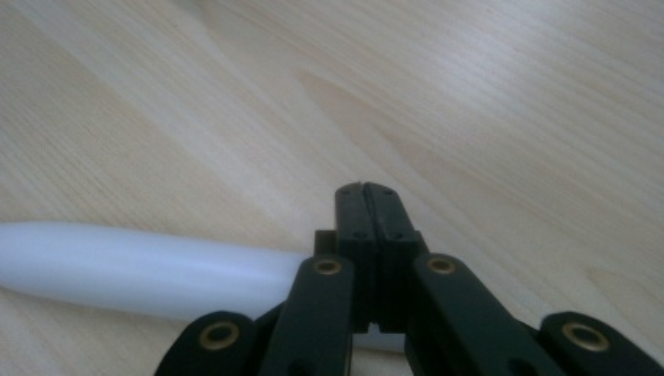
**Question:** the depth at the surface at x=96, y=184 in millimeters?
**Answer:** About 136 mm

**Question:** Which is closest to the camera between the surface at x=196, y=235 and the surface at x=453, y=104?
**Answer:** The surface at x=196, y=235

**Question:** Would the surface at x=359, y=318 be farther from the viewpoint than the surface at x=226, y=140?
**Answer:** No

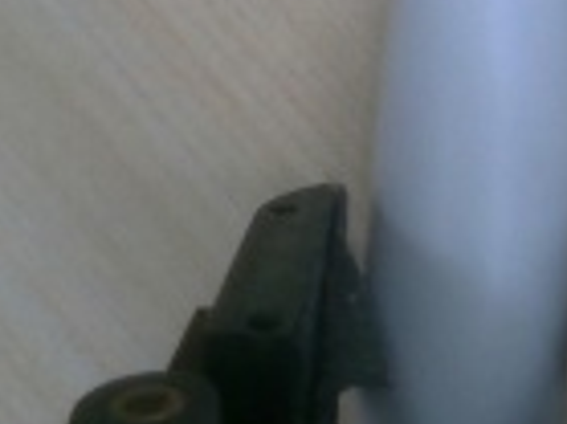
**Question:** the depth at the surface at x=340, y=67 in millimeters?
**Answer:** About 121 mm

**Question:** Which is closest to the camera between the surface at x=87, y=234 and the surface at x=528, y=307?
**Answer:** The surface at x=528, y=307

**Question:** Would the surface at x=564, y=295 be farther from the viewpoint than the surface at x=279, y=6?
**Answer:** No

